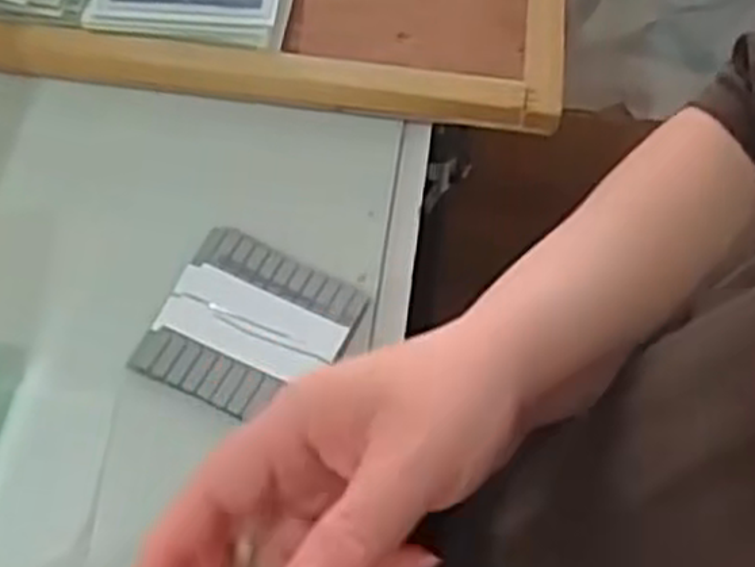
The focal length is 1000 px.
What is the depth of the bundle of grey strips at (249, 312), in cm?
45.1
